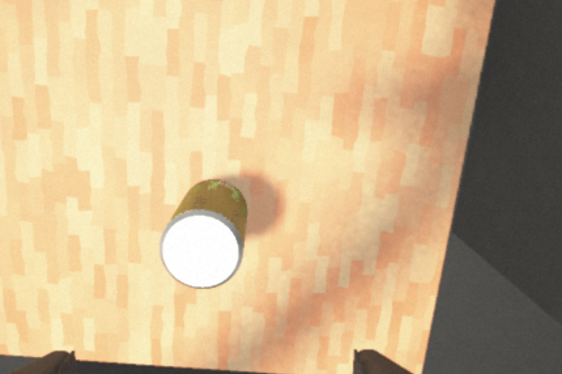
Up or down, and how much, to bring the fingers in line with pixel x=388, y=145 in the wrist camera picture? Relative to where the jaws point in the wrist view, pixel x=388, y=145 is 0.015 meters up.
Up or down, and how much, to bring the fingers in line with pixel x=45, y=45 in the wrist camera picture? Relative to where the jaws point in the wrist view, pixel x=45, y=45 is 0.106 meters up.
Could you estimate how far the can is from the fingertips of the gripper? The can is located 0.261 meters from the end effector's fingertips.
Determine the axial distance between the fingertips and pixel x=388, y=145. Projected onto the approach axis, the distance from the fingertips to pixel x=388, y=145 comes to 0.373 meters.
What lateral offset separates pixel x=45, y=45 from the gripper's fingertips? Measured sideways from the fingers, the position of pixel x=45, y=45 is 0.181 meters left.
